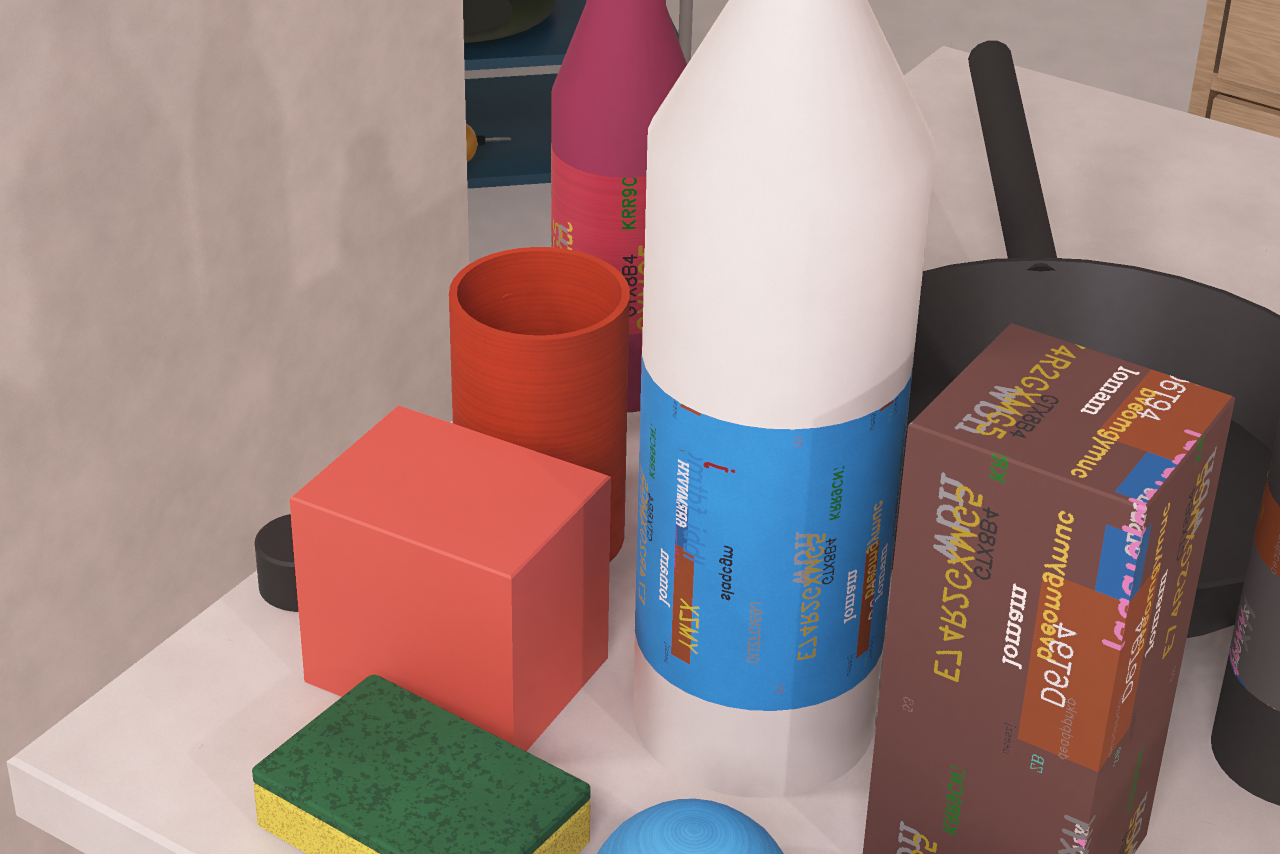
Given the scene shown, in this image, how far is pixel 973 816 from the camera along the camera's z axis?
71.6 cm

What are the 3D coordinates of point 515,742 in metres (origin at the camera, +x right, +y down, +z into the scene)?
(-0.044, 0.110, 0.790)

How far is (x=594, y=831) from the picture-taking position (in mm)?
770

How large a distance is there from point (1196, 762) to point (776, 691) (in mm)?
162

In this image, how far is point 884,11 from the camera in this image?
336.6 centimetres

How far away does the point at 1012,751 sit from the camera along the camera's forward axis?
0.69 metres

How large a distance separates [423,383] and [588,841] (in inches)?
34.81

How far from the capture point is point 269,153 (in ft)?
4.54

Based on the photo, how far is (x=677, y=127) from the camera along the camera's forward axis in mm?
672

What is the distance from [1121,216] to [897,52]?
215.7 centimetres

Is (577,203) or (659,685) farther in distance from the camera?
(577,203)

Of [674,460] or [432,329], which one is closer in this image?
[674,460]

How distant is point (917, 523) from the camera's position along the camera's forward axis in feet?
2.20

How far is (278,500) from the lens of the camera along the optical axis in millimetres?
1511

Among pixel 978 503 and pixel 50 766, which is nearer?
pixel 978 503

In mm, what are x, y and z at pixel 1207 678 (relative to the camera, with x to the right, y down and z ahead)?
(212, 94, 843)

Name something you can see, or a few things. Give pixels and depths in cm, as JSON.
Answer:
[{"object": "box", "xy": [454, 573], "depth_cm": 76.0}]

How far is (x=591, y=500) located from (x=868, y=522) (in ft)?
0.35
